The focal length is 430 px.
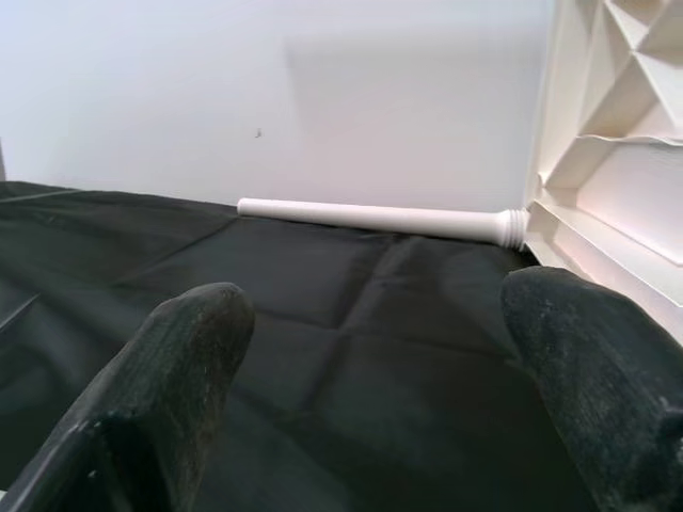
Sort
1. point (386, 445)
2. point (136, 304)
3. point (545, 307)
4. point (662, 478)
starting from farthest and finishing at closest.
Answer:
point (136, 304)
point (386, 445)
point (545, 307)
point (662, 478)

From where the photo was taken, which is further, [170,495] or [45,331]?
[45,331]

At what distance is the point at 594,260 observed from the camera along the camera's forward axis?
283 millimetres

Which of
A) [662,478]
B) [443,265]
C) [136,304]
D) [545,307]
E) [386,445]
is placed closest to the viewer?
[662,478]

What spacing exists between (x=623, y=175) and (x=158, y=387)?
0.303m

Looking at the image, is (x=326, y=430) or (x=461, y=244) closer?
(x=326, y=430)

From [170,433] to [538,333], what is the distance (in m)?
0.068

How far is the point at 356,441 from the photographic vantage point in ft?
0.598

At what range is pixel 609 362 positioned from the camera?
0.064 meters

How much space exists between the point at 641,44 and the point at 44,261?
1.501ft

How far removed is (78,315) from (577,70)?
45.1cm

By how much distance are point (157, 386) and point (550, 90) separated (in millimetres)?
475

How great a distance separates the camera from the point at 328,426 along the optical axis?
190 millimetres

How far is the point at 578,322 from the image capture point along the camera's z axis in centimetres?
7.2

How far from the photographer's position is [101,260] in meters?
0.386

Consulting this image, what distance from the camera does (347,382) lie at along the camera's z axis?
0.228 meters

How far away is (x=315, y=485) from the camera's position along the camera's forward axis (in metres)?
0.155

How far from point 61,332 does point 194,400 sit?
0.737ft

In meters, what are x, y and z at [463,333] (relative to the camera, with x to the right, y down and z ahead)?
(0.085, 0.060, 0.301)

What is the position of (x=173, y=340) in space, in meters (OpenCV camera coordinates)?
(-0.027, 0.015, 0.069)

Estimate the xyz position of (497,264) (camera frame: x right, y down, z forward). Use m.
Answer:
(0.152, 0.016, 0.421)

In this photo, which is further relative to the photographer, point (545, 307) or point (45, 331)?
point (45, 331)

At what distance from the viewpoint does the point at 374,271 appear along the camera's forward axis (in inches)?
16.81
